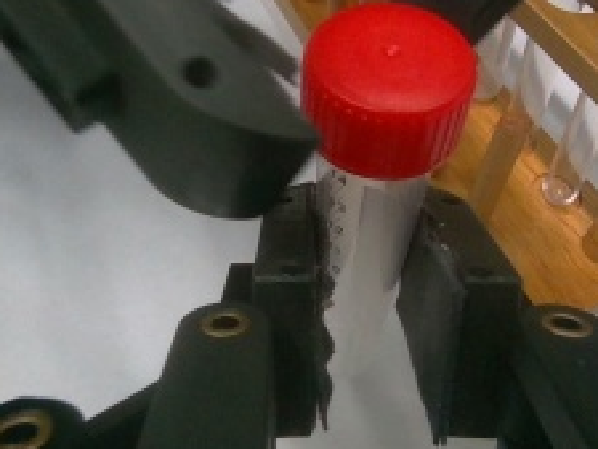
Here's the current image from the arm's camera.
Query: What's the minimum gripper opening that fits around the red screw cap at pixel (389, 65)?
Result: 16 mm
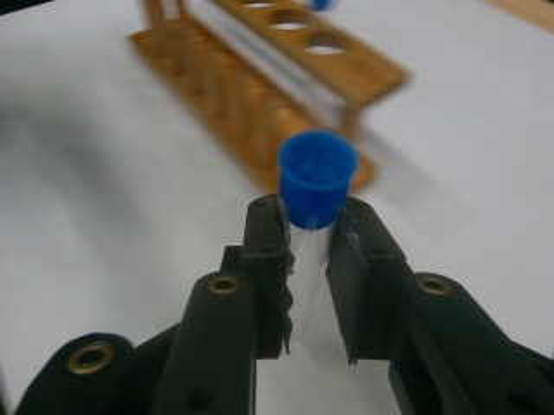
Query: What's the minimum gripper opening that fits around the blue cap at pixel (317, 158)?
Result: 12 mm
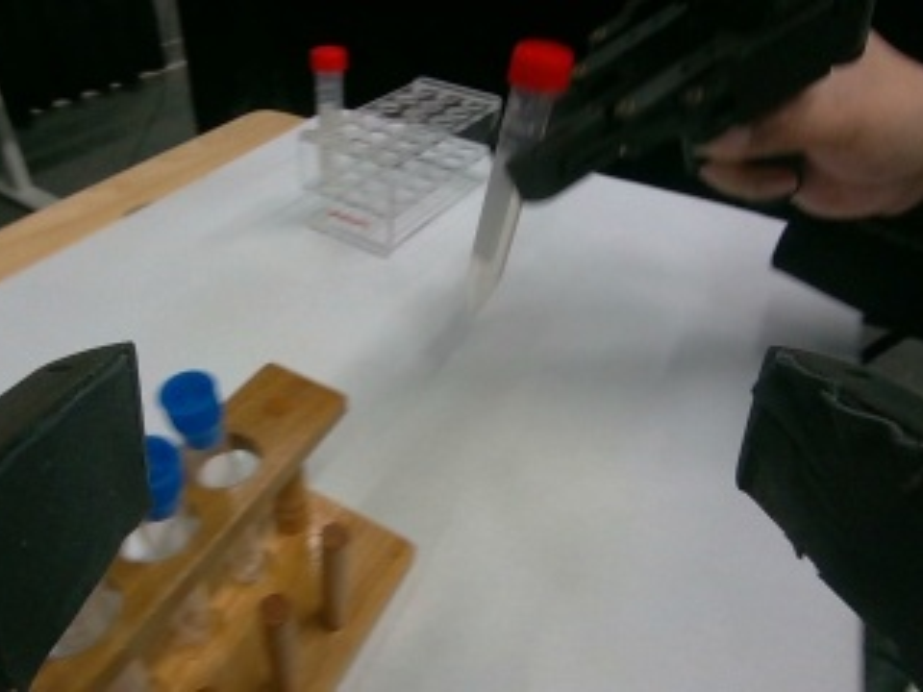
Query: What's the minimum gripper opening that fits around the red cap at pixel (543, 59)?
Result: 21 mm
